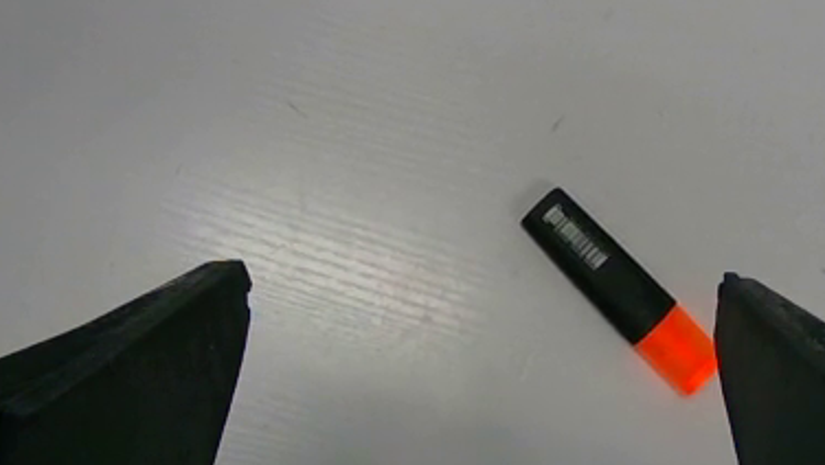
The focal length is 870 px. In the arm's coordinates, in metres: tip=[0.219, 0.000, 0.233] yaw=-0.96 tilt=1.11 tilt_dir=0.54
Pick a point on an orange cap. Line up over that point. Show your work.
Orange cap: pixel (679, 349)
Spot straight below the gripper: (417, 348)
Error right in the picture ≈ 0.110 m
Error up in the picture ≈ 0.000 m
Picture right, in the arm's axes = (cos(yaw), sin(yaw)) = (cos(-0.96), sin(-0.96)) = (0.574, -0.819)
Picture up, in the arm's axes = (-sin(yaw), cos(yaw)) = (0.819, 0.574)
Move = error right × picture right + error up × picture up = 0.110 × (0.574, -0.819) + 0.000 × (0.819, 0.574) = (0.063, -0.090) m
Target = tip + move = (0.219, 0.000) + (0.063, -0.090) = (0.282, -0.090) m
Distance to move = √(0.063² + (-0.090)²) = 0.110 m
Lined up before moving (within 0.02 m)? 0.110 ≥ 0.02, so no
